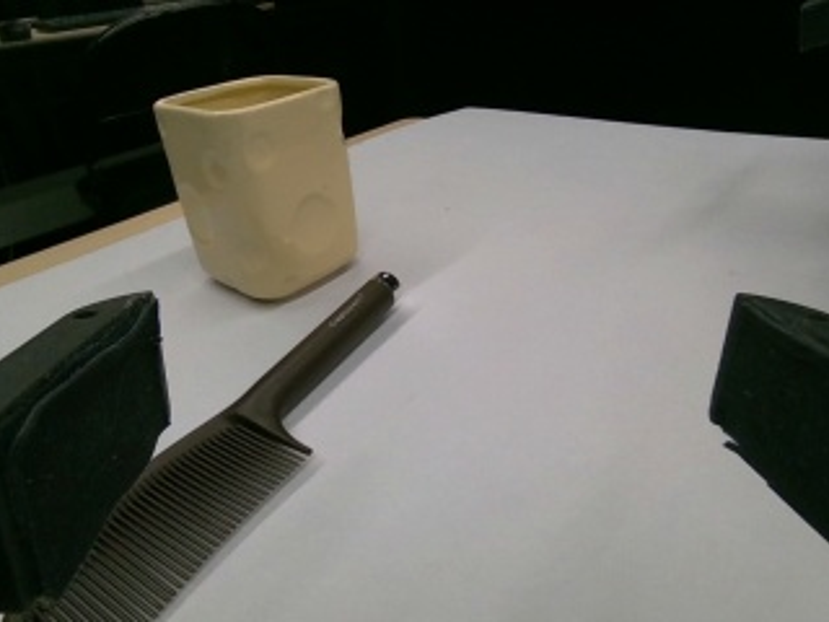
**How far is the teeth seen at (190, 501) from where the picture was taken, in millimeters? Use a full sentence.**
The camera is separated from the teeth seen at (190, 501) by 199 mm.

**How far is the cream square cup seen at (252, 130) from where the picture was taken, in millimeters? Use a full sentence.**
The camera is separated from the cream square cup seen at (252, 130) by 271 mm.

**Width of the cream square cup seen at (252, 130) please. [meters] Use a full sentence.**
Measured across, the cream square cup seen at (252, 130) comes to 0.098 m.

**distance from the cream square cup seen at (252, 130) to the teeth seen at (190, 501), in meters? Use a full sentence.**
distance from the cream square cup seen at (252, 130) to the teeth seen at (190, 501) is roughly 0.170 m

